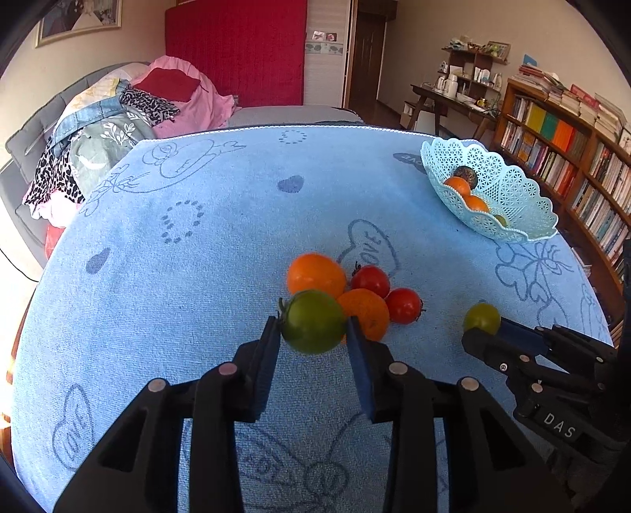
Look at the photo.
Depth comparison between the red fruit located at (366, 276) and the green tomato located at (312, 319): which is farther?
That would be the red fruit.
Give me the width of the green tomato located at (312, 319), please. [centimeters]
I'd put it at 3.2 cm.
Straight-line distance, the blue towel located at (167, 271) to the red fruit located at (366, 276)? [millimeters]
About 165 mm apart.
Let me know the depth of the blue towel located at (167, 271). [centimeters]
I'd estimate 18.4 cm.
